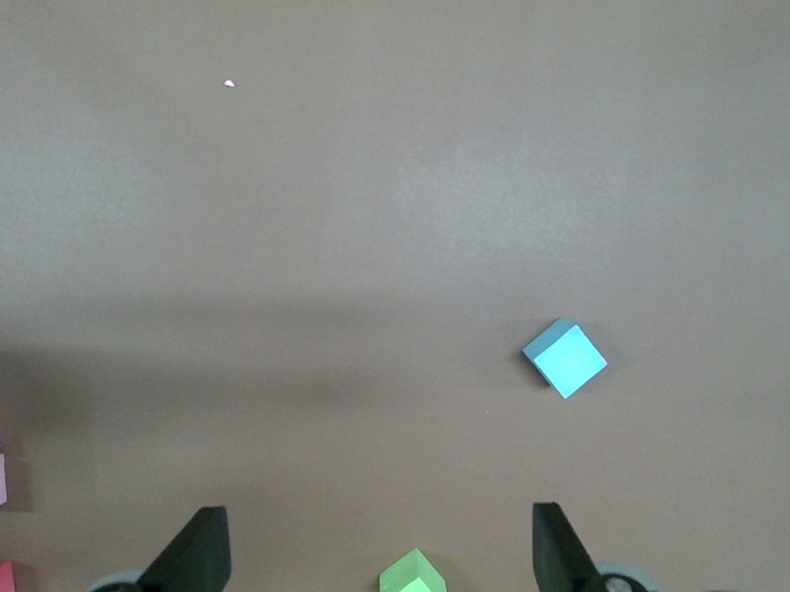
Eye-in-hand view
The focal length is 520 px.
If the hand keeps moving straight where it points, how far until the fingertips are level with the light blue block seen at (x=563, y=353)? 39 cm
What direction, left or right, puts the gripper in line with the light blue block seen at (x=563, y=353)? right
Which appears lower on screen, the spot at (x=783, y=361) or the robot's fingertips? the robot's fingertips
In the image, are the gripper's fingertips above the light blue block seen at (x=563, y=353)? no
